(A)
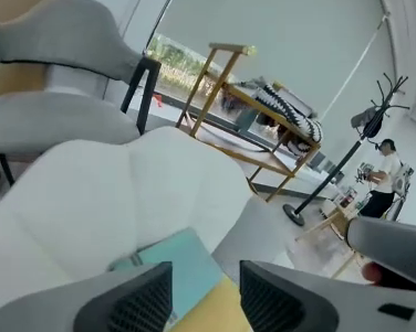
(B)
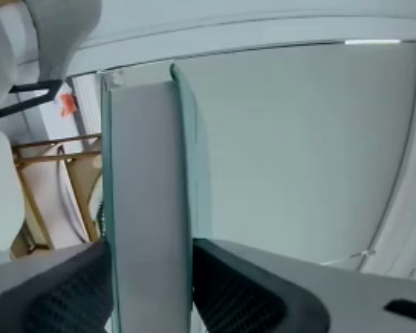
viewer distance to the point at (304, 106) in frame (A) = 672 mm
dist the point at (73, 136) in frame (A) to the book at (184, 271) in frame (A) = 410 mm
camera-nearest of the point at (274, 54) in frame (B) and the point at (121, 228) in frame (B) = The point at (121, 228) in frame (B)
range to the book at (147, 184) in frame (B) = 103 mm
